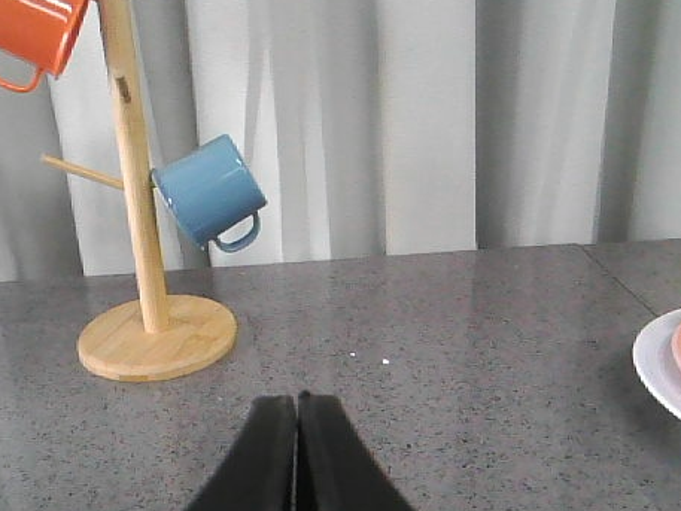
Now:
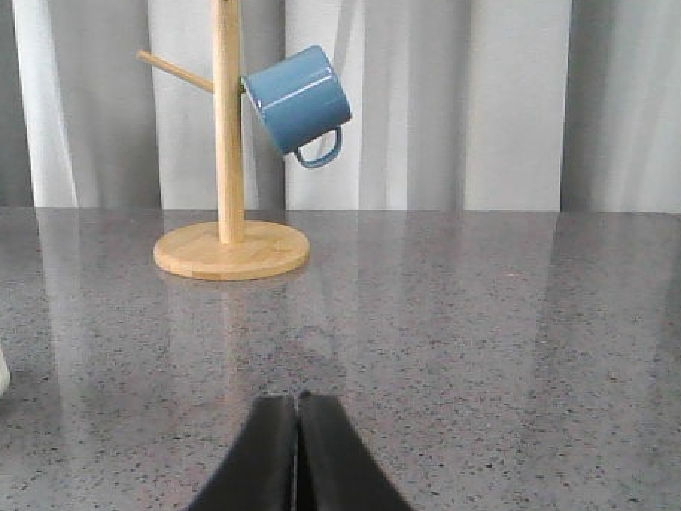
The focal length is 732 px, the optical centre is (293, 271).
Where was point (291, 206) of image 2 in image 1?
[216, 263]
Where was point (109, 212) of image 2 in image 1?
[28, 287]
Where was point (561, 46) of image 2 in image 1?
[468, 95]
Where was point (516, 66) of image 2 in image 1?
[426, 115]
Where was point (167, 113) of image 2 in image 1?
[79, 182]
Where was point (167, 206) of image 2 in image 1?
[88, 272]
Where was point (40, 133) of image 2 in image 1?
out of view
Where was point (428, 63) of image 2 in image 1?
[340, 116]
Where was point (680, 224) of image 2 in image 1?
[589, 259]
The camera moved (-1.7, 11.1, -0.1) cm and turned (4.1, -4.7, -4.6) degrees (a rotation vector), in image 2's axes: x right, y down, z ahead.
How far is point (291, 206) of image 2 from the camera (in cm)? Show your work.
Match in image 1: (216, 263)
Lens distortion: small
Corrected for the turn = (216, 263) rotated by (-4.1, 4.7, 4.6) degrees = (275, 312)
Shift in y = 312 - 206 = 106 px
Pixels from centre = 312 - 271 = 41 px
Depth = (focal length * move down - pixels from centre * move ahead) / shift = (732 * 11.1 - 41 * (-0.1)) / 106 = (8125.2 - (-4.1)) / 106 = 8129.3 / 106 = 76.7 cm
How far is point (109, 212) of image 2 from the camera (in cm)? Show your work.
Match in image 1: (28, 287)
Lens distortion: small
Corrected for the turn = (28, 287) rotated by (-4.1, 4.7, 4.6) degrees = (91, 320)
Shift in y = 320 - 212 = 108 px
Pixels from centre = 320 - 271 = 49 px
Depth = (focal length * move down - pixels from centre * move ahead) / shift = (732 * 11.1 - 49 * (-0.1)) / 108 = (8125.2 - (-4.9)) / 108 = 8130.1 / 108 = 75.3 cm
